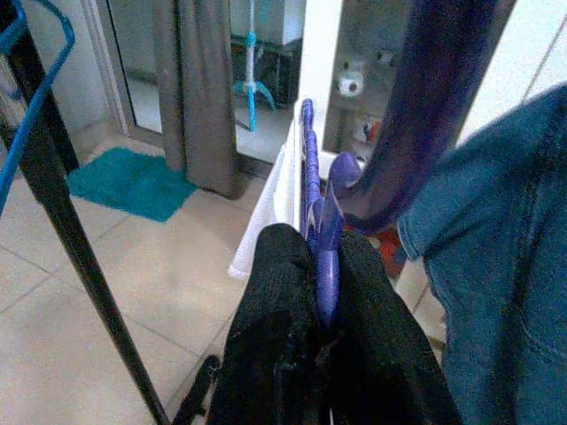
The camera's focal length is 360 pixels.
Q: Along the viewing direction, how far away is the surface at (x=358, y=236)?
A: 0.081m
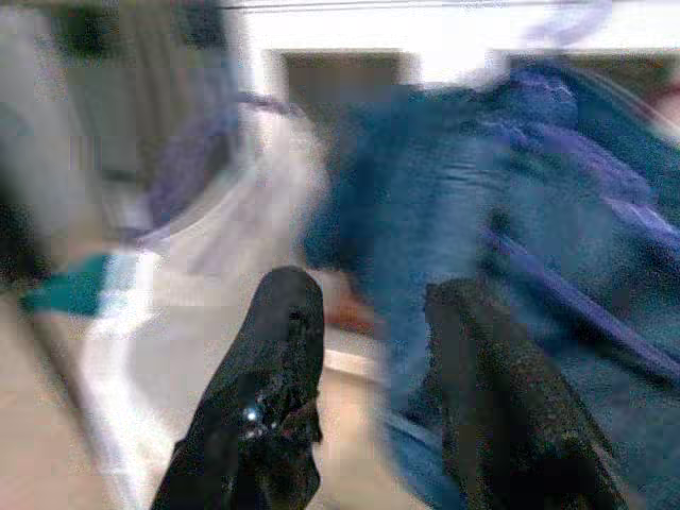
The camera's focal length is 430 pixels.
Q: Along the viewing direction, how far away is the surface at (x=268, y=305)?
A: 0.080m
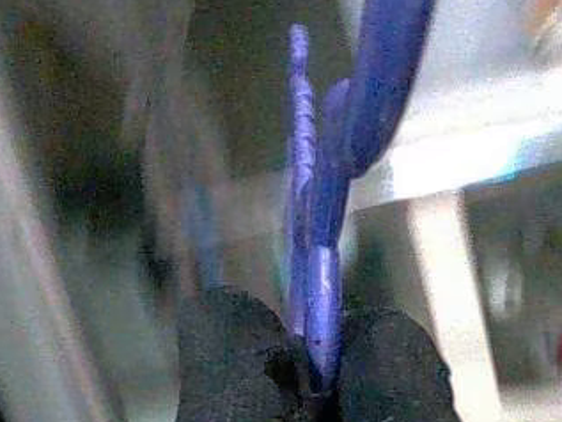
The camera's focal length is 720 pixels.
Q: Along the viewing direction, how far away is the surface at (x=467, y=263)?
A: 0.847m
